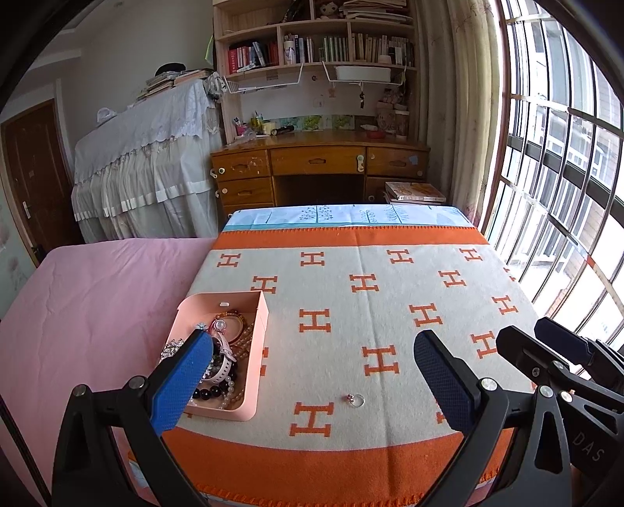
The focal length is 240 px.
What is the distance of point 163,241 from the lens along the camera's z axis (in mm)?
808

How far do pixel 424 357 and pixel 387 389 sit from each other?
198 mm

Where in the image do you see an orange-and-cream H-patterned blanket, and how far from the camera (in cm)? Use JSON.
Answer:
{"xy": [390, 312], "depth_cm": 34.9}

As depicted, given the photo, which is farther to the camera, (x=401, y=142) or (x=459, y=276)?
(x=401, y=142)

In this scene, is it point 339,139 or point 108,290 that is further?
point 339,139

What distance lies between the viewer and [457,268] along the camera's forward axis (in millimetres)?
411

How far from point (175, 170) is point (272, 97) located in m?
0.83

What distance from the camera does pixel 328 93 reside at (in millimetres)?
1321

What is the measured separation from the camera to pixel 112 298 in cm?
58.0

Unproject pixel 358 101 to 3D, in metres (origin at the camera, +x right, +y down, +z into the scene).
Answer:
(0.323, -1.100, 1.331)

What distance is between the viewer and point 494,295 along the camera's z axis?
34.5 cm

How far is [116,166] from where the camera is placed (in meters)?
1.14

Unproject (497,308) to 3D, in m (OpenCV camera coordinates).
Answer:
(0.329, 0.077, 0.322)

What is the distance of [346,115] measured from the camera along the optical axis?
140.8 cm

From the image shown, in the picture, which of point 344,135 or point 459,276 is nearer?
point 459,276

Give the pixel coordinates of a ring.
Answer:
(357,401)

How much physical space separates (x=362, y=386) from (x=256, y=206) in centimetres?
124.2

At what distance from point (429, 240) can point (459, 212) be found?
21.9cm

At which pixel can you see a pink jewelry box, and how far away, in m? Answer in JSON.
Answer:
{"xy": [256, 351], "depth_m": 0.286}

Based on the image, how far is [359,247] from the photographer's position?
1.595 ft
